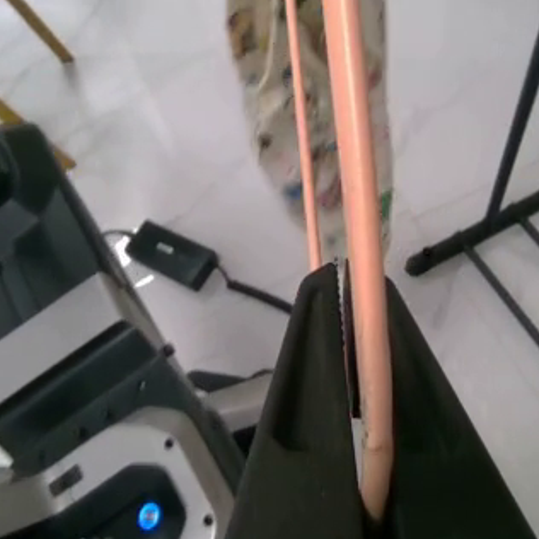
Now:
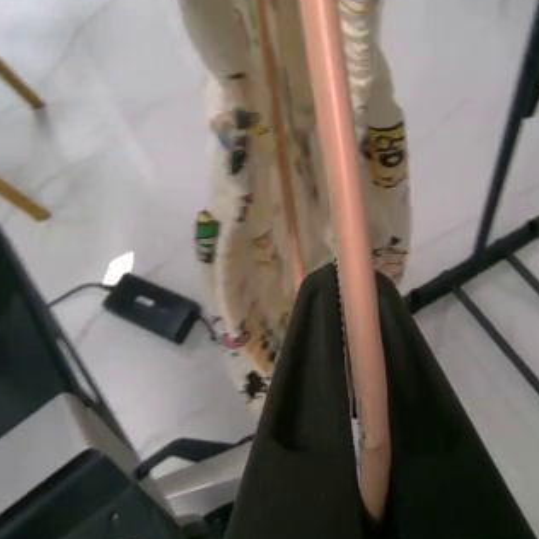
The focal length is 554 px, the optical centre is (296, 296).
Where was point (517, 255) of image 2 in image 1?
[530, 219]
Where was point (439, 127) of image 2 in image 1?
[460, 93]
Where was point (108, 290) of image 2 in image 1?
[129, 237]
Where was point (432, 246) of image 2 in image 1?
[447, 209]
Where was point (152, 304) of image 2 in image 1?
[172, 251]
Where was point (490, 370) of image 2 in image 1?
[497, 328]
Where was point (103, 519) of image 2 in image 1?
[131, 386]
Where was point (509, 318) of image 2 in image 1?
[518, 279]
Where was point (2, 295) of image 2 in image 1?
[45, 190]
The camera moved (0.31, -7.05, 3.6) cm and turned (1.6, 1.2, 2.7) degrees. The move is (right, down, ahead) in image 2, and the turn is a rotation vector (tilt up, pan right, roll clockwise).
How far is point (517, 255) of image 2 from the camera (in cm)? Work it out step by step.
In image 1: (530, 219)
Lens distortion: small
Without the rotation = (530, 219) rotated by (-1.6, -1.2, -2.7) degrees = (512, 225)
Shift in y = 225 - 255 = -30 px
Pixels from centre = 225 - 296 = -71 px
Depth = (focal length * move down - pixels from centre * move ahead) / shift = (554 * (-7.05) - (-71) * 3.6) / (-30) = (-3905.7 - (-255.6)) / (-30) = -3650.1 / (-30) = 121.7 cm
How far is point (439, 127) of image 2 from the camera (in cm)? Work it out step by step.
In image 1: (460, 93)
Lens distortion: small
Without the rotation = (460, 93) rotated by (-1.6, -1.2, -2.7) degrees = (437, 104)
Shift in y = 104 - 127 = -23 px
Pixels from centre = 104 - 296 = -192 px
Depth = (focal length * move down - pixels from centre * move ahead) / shift = (554 * (-7.05) - (-192) * 3.6) / (-23) = (-3905.7 - (-691.2)) / (-23) = -3214.5 / (-23) = 139.8 cm
